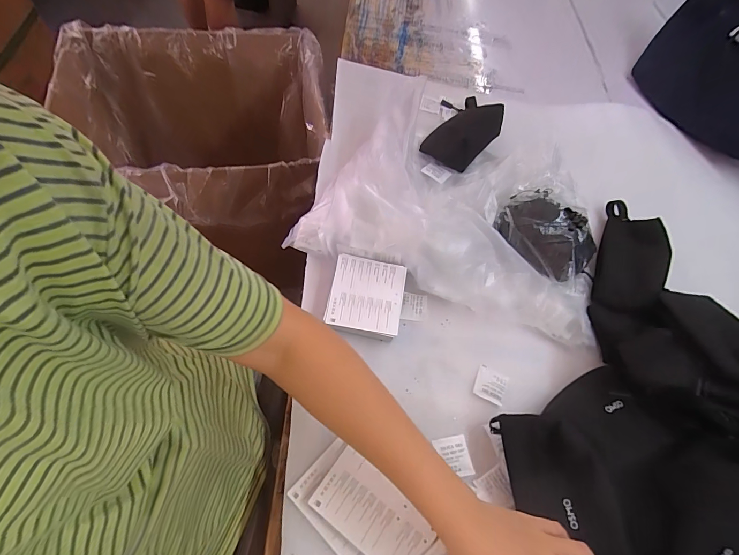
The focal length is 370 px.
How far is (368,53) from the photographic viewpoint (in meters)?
0.77

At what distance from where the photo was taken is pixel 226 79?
104.8cm

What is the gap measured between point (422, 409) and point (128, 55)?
1137 mm

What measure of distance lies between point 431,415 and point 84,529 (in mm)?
325

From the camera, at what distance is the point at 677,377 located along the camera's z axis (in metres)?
0.39

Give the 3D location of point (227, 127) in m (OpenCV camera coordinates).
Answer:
(-0.442, -0.467, 1.137)

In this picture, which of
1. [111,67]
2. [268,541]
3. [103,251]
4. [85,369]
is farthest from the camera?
[111,67]

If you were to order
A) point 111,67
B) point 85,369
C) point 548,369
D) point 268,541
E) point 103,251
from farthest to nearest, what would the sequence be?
point 111,67 → point 548,369 → point 268,541 → point 85,369 → point 103,251

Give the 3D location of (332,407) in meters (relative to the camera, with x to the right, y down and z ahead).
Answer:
(-0.031, 0.111, 0.311)

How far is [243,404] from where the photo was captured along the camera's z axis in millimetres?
419

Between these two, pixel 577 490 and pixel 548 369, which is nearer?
pixel 577 490

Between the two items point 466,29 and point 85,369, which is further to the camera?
point 466,29

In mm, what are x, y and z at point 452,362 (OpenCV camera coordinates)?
(108, 111, 474)

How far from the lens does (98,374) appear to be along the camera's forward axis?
22.7 cm

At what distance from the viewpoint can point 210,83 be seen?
1054mm

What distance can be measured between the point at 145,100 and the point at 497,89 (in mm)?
945

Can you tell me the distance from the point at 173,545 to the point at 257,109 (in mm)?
1096

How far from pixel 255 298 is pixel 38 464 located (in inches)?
5.78

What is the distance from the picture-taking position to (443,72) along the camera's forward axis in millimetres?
784

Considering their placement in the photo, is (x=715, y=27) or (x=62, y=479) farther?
(x=715, y=27)

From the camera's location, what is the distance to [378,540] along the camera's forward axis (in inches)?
14.24

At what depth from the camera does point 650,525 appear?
381mm

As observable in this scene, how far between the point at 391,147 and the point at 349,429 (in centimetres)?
39.6
